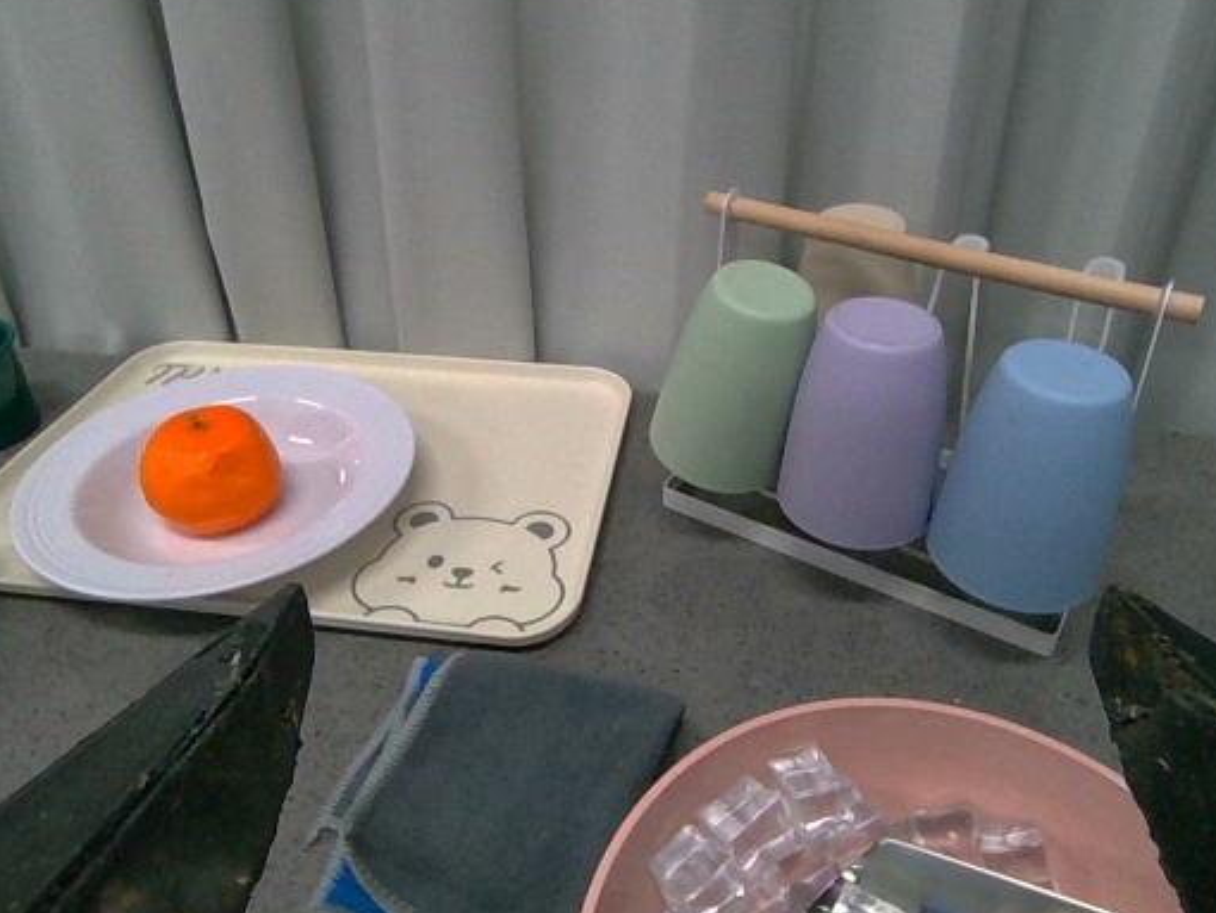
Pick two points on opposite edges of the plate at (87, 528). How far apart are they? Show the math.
Real size: about 22.3 cm
Opposite edges: (17, 549), (406, 419)
Apparent size = sqrt((406 - 17)^2 + (549 - 419)^2) = 410 px
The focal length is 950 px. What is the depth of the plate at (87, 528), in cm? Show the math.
Distance from the camera = focal length * real size / apparent size = 950 * 22.3 / 410 = 51.7 cm
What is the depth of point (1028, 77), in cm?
60.4
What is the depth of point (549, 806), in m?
0.388
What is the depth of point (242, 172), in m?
0.631
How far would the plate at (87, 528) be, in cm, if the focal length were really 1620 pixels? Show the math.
Distance from the camera = focal length * real size / apparent size = 1620 * 22.3 / 410 = 88.1 cm
